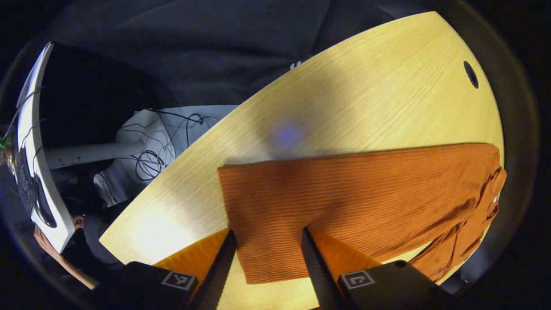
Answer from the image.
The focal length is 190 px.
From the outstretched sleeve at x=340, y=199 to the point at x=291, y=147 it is 6 centimeters.
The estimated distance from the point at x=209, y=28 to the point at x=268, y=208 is 55 centimeters.
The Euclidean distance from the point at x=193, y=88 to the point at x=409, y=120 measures 95 centimeters.
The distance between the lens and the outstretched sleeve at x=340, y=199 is 13 centimeters.
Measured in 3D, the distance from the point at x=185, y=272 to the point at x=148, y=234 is 10 centimeters.
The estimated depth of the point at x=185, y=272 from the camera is 7 centimeters.
